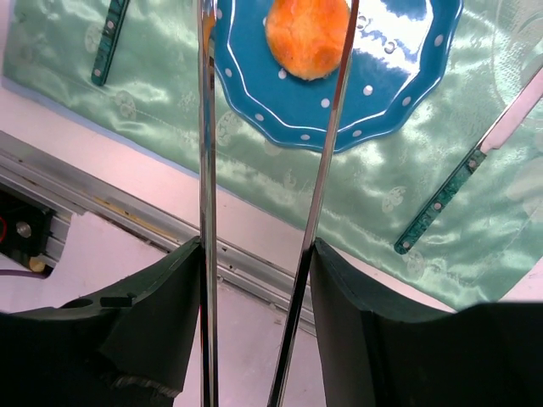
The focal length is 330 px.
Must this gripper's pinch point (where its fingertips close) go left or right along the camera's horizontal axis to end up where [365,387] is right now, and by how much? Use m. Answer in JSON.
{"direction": "right", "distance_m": 0.026}

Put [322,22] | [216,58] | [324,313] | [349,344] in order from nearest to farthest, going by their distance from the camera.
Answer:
1. [349,344]
2. [324,313]
3. [322,22]
4. [216,58]

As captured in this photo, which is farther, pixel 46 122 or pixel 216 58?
pixel 46 122

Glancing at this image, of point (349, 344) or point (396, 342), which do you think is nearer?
point (396, 342)

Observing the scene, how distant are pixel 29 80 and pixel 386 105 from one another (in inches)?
13.93

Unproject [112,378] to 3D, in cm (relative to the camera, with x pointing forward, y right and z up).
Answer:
(6.6, -3.2, -3.4)

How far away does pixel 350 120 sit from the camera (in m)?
0.290

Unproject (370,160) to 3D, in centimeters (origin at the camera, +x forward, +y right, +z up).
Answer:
(30.4, 9.0, 4.4)

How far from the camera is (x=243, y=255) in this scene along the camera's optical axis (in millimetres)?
365

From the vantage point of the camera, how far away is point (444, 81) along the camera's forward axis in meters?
0.273

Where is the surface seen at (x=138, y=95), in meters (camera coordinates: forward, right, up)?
(0.323, -0.130, 0.111)

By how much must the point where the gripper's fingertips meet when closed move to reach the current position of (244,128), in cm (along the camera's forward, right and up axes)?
(16.5, -1.9, 9.2)

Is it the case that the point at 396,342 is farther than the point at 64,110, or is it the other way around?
the point at 64,110

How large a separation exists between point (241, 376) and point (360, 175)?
0.941ft

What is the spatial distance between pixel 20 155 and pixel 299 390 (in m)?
0.428

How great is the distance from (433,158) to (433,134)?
2.1cm

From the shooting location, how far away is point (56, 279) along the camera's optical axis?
41.7 centimetres

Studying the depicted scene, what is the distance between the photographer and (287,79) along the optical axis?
0.290 m

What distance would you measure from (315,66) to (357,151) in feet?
0.288

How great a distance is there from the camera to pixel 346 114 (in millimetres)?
289

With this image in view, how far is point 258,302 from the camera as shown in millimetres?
374

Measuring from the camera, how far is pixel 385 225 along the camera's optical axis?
1.052ft

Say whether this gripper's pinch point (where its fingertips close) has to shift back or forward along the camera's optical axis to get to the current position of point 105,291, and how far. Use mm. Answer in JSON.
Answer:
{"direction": "back", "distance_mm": 61}

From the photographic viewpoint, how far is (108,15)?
30.0cm

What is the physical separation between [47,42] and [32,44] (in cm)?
1.6

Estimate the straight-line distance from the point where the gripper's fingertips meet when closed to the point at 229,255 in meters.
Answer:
0.225

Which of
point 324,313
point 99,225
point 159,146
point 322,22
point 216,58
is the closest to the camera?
point 324,313
